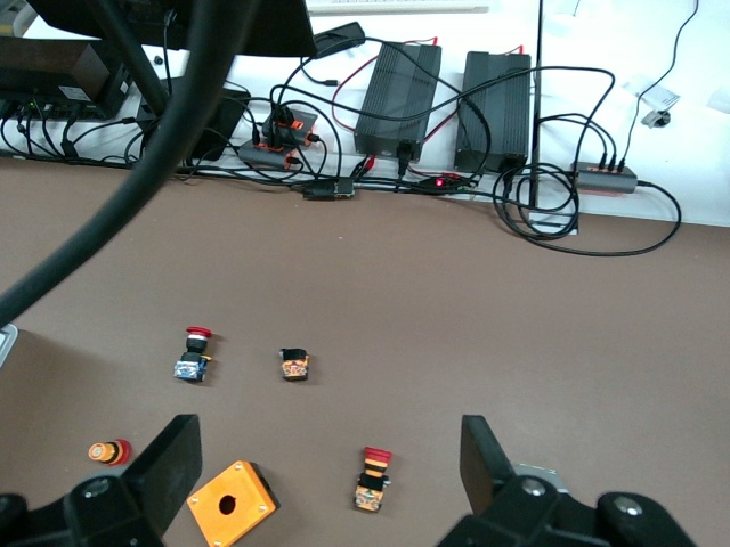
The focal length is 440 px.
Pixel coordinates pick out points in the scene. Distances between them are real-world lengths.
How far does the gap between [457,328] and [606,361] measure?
0.702 ft

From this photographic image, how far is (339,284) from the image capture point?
2.336ft

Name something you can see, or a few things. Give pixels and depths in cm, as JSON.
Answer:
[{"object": "red button", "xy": [373, 479], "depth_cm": 56.2}, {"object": "orange box", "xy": [234, 505], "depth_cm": 53.6}]

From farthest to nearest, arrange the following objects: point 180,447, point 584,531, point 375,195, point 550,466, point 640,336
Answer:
point 375,195
point 640,336
point 550,466
point 180,447
point 584,531

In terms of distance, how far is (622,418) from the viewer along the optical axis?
0.597 m

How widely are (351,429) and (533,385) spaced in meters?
0.263

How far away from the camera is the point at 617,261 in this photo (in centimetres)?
69.2

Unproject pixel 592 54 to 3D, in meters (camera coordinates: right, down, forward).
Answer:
(0.456, -0.456, 0.889)

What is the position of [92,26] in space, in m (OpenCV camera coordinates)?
(-0.452, -0.415, 0.721)

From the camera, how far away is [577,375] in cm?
62.5

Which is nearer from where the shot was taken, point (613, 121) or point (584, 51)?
point (613, 121)

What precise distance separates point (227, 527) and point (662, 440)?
567mm

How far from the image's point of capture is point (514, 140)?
0.742 meters

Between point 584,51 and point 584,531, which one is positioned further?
point 584,51

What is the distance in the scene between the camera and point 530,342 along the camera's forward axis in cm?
65.0

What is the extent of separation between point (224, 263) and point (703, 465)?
0.747 meters

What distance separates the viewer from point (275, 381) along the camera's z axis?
2.148 feet

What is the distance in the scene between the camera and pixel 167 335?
0.698m
